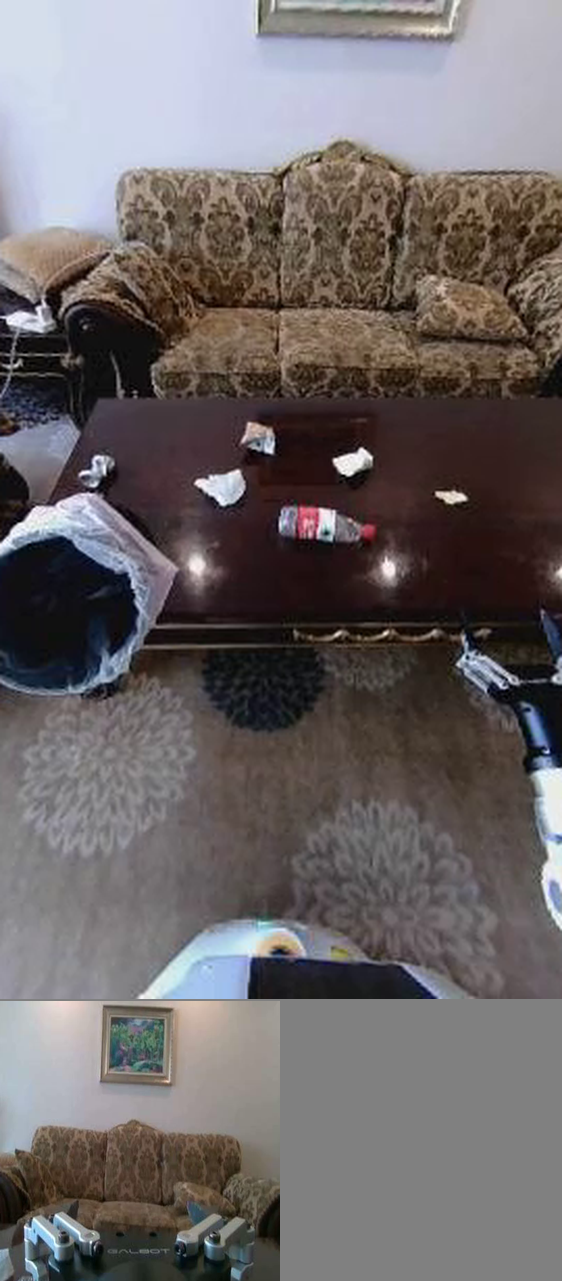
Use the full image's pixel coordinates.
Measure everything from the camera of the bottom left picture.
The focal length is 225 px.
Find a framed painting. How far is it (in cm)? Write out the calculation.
Position in the image: (137, 1044)
Endpoints: (101, 1044), (173, 1046)
Size in pixels = sqrt((173 - 101)^2 + (1046 - 1044)^2) = 72 px
Actual size ≈ 78.5 cm
Distance from the camera = focal length * actual size / size in pixels = 225 * 78.5 / 72 = 245.3 cm
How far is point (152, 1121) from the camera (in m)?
2.453
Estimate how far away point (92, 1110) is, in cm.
248.6
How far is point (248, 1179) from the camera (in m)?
1.798
